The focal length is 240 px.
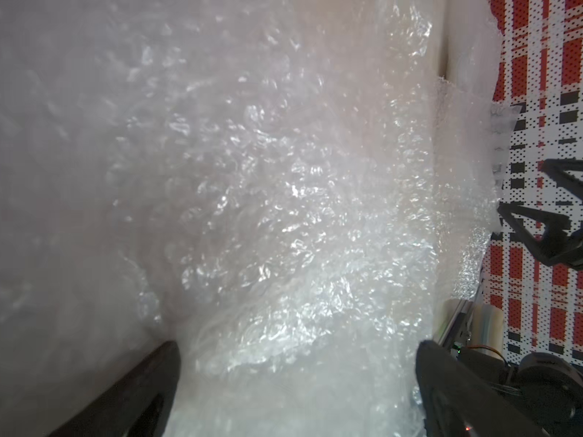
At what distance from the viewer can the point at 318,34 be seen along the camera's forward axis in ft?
0.427

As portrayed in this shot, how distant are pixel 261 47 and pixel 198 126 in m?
0.046

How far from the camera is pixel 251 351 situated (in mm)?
119

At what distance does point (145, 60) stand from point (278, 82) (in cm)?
5.4

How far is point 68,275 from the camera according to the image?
7.5 cm

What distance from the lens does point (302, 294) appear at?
134 mm

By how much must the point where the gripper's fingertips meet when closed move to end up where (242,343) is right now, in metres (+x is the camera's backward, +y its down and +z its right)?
(-0.020, 0.005, -0.025)

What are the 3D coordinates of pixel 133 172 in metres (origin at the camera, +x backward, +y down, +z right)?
(-0.083, -0.014, -0.053)

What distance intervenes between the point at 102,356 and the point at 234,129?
0.289 feet

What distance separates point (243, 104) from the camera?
0.341 feet

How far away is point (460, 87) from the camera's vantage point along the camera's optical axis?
0.328 m

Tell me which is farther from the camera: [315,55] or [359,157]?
[359,157]

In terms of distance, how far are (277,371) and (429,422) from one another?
72 mm

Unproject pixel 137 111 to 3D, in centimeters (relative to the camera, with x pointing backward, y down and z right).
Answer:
(-8.2, -3.3, -5.1)

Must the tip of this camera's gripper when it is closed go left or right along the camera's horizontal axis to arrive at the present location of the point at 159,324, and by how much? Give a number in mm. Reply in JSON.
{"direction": "left", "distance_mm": 51}

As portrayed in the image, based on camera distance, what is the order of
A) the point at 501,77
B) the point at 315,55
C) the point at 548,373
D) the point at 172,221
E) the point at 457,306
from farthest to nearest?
the point at 501,77, the point at 457,306, the point at 548,373, the point at 315,55, the point at 172,221

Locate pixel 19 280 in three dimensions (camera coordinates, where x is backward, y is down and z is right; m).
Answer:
(-0.068, 0.016, -0.074)

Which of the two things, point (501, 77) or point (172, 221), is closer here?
point (172, 221)

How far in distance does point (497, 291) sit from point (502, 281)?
0.026 m

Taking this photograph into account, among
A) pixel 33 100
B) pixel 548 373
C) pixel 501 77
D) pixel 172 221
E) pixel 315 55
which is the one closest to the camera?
pixel 33 100

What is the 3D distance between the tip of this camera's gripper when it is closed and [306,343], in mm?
47

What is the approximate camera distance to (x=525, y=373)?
0.285 m

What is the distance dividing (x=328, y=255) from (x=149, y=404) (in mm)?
97

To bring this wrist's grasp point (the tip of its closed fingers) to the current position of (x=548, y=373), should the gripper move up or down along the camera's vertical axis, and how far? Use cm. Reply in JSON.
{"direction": "down", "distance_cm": 11.5}

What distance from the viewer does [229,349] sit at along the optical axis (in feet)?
0.365

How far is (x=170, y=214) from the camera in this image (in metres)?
0.092

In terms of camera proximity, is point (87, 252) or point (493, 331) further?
point (493, 331)
